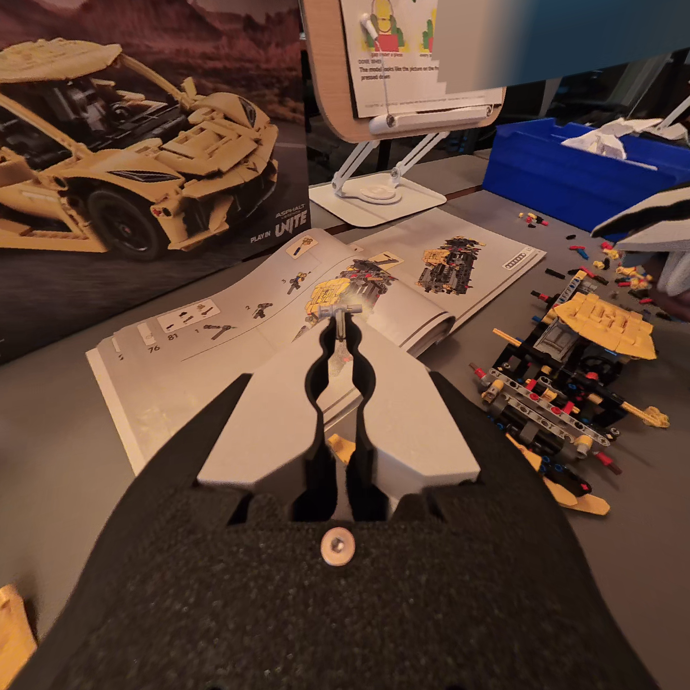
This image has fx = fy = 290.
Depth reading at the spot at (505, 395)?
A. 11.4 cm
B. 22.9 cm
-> B
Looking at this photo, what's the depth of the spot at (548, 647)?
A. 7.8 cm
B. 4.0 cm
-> B
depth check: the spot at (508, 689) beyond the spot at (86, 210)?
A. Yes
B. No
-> B
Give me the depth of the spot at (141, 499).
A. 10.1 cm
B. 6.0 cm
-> B
